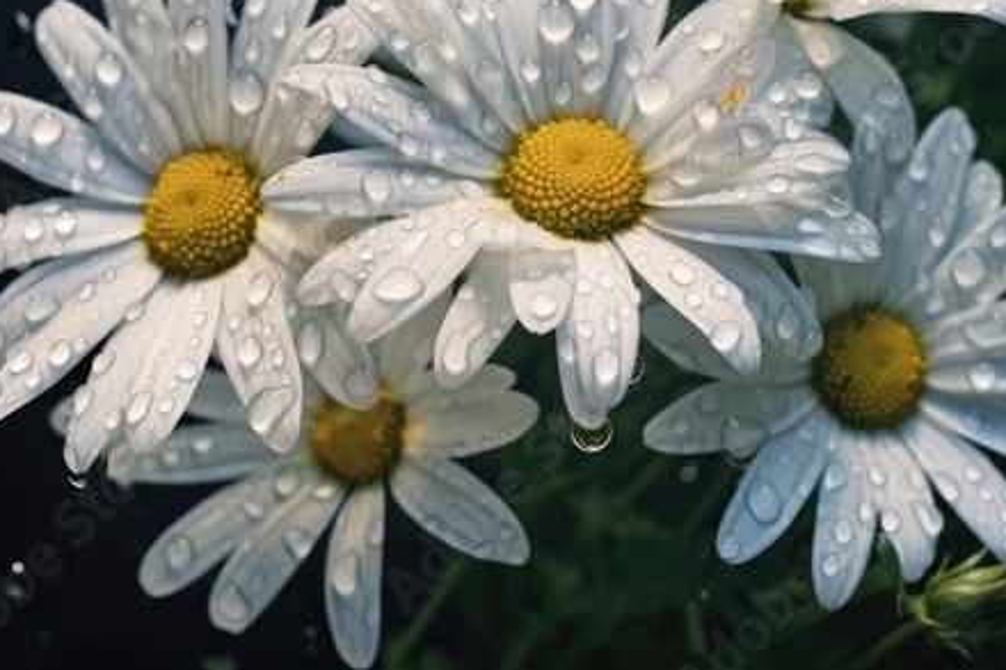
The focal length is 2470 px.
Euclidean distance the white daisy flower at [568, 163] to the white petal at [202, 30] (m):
0.04
